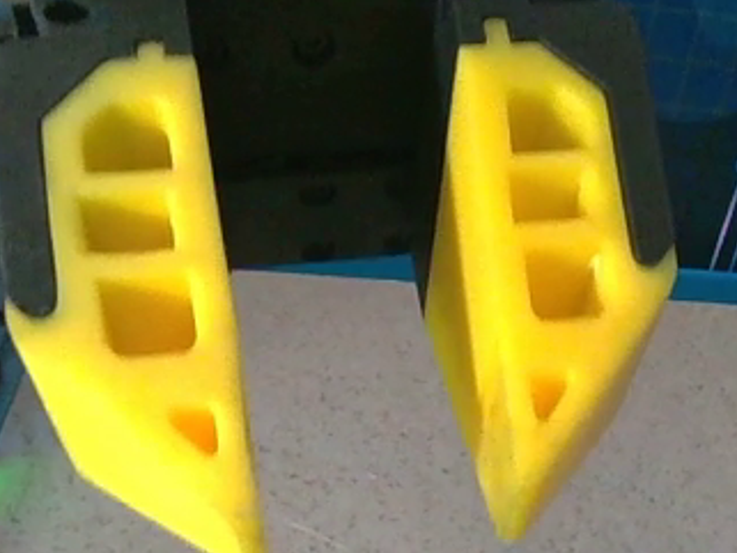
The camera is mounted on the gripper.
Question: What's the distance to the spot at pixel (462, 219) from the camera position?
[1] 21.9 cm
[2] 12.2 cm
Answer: 2

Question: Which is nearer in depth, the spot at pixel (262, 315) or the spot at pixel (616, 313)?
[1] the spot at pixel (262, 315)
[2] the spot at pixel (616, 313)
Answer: 2

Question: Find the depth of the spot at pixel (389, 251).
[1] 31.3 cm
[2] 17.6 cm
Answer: 2

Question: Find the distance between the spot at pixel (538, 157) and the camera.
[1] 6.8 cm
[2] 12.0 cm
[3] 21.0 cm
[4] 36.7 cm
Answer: 2

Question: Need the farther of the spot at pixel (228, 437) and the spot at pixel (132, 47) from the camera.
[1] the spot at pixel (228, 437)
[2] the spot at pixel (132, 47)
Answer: 2

